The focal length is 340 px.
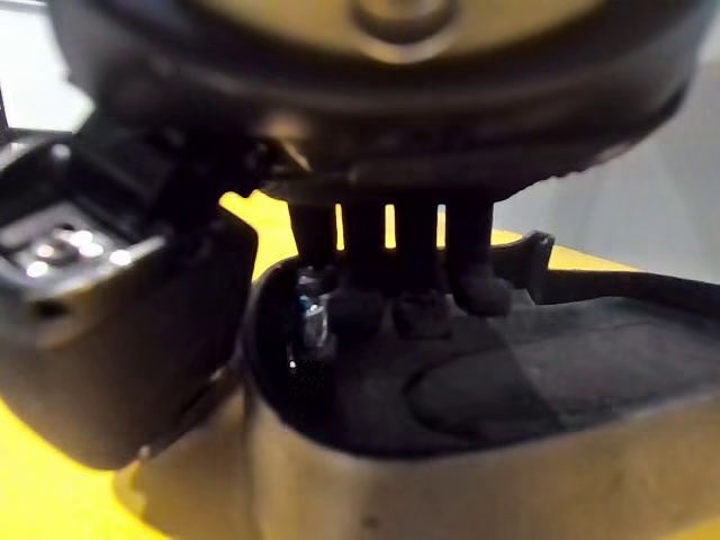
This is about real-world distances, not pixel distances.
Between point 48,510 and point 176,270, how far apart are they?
8.7cm

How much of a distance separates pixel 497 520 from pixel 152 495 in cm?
8.9

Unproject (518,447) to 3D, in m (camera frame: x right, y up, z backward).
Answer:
(0.027, -0.031, -0.063)

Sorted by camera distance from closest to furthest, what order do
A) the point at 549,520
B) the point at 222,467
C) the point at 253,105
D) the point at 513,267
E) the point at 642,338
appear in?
the point at 253,105
the point at 549,520
the point at 222,467
the point at 642,338
the point at 513,267

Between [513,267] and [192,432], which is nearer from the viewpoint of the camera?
[192,432]

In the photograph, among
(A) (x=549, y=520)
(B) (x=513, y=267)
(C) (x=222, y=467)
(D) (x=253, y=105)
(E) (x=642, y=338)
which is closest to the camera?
(D) (x=253, y=105)

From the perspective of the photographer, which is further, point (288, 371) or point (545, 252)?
point (545, 252)

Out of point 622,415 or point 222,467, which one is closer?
point 622,415

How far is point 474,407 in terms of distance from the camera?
0.264 feet

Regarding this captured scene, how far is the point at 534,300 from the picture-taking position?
0.507 feet

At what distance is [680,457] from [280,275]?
0.113 meters

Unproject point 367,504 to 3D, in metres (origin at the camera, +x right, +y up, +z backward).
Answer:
(0.000, -0.039, -0.060)

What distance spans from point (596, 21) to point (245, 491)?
0.115 metres

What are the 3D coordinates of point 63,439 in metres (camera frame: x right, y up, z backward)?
(-0.054, -0.028, -0.060)

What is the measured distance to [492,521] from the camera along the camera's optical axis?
6.7 cm

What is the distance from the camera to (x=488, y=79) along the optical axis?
4.7 cm

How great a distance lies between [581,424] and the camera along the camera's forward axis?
2.67 inches

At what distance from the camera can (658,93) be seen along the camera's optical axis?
57 mm

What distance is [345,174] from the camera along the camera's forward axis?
0.066 metres

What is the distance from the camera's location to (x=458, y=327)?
0.101 m

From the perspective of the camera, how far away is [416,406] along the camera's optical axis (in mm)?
79

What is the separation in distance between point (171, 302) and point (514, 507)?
0.244ft

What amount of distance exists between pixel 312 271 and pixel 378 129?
60 mm
